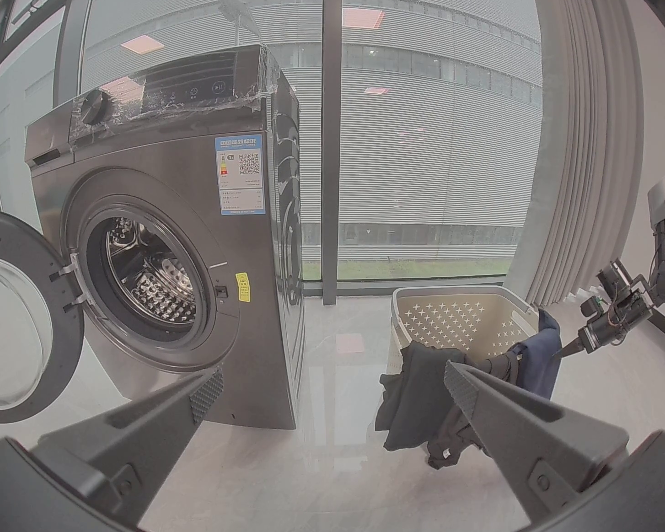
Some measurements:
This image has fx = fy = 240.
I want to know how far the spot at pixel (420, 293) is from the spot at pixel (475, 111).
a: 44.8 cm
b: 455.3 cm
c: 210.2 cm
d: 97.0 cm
d

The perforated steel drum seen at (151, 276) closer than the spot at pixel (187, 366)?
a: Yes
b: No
b

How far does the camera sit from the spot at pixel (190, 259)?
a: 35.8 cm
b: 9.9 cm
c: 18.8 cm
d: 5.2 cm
a

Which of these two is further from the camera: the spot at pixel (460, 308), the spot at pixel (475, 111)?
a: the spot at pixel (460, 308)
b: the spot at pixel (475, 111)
b

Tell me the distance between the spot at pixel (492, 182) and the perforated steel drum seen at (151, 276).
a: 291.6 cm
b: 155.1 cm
b

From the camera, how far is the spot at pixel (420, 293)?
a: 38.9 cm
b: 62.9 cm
b

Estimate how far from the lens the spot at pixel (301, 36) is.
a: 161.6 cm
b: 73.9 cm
b

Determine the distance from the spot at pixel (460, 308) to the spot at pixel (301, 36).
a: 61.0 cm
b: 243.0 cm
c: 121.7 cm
c

